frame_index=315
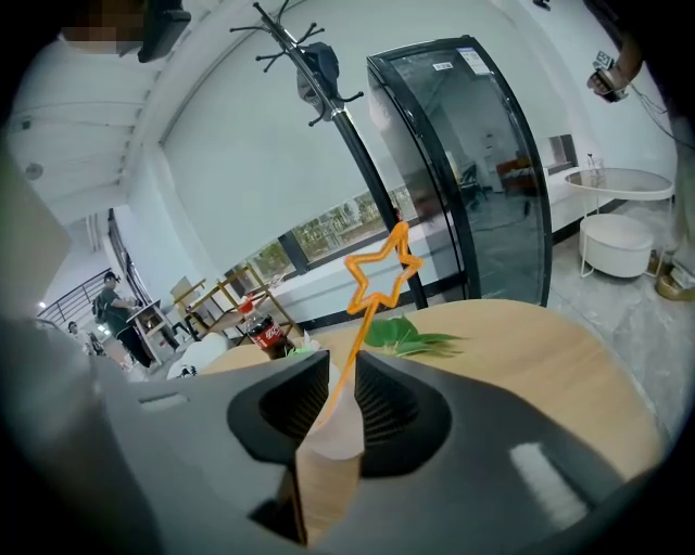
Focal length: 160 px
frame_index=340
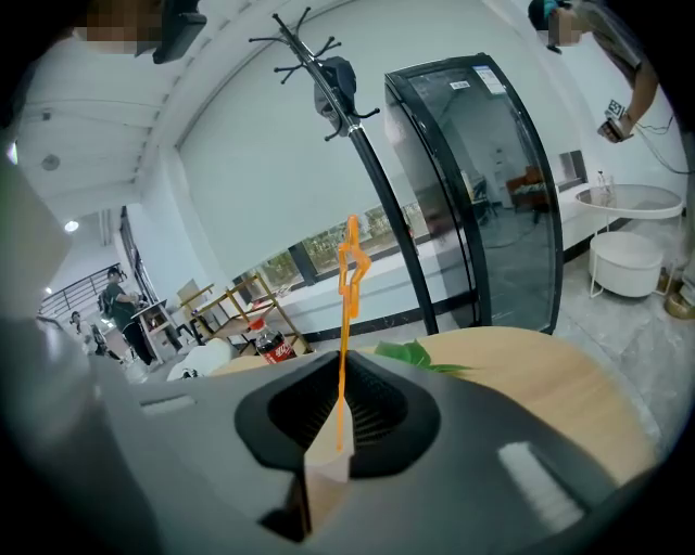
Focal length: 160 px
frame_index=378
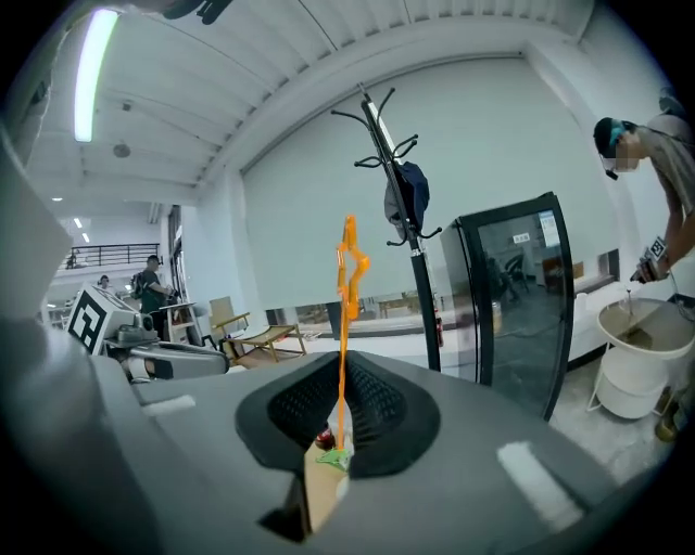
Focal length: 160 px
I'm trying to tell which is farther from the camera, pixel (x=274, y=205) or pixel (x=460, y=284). Pixel (x=274, y=205).
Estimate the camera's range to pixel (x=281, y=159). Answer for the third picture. 1396 millimetres.
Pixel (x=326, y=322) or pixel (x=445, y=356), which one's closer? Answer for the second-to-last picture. Pixel (x=445, y=356).
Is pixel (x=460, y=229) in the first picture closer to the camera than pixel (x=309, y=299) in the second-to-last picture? Yes.
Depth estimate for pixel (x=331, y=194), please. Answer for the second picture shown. 980 millimetres.
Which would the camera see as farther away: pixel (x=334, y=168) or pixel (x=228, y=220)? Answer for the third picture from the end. Pixel (x=228, y=220).
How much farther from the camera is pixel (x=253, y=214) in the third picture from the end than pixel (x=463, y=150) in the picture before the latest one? 809 millimetres.
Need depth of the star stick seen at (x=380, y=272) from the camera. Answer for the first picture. 905 millimetres.
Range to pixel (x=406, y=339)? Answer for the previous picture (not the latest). 836 millimetres.
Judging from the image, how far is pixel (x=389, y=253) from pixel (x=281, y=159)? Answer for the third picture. 1409 millimetres.
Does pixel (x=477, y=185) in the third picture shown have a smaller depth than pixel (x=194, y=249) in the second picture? Yes.
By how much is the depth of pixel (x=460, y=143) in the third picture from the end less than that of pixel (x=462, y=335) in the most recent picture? 315 millimetres.
